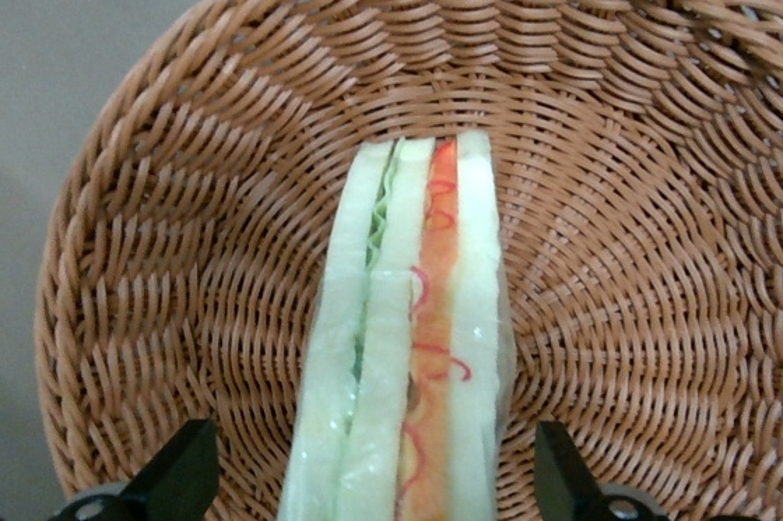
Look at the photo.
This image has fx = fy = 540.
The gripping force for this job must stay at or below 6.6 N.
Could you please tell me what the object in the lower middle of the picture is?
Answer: A wrapped sandwich
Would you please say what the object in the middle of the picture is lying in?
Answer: It is lying in a round woven basket.
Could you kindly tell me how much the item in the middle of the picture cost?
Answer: I'm sorry, but I can't tell its price from the photo.
From the fingertips, how would one move along the gripper's axes to arrive at the round reddish-brown woven wicker basket at (641, 194)? A rough figure will do. Reply in plain English.
Answer: 0.09 m right, 0.07 m up and 0.05 m forward to reach the round reddish-brown woven wicker basket at (641, 194).
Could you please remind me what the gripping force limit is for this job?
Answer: The gripping force limit for this job is 6.6 N.
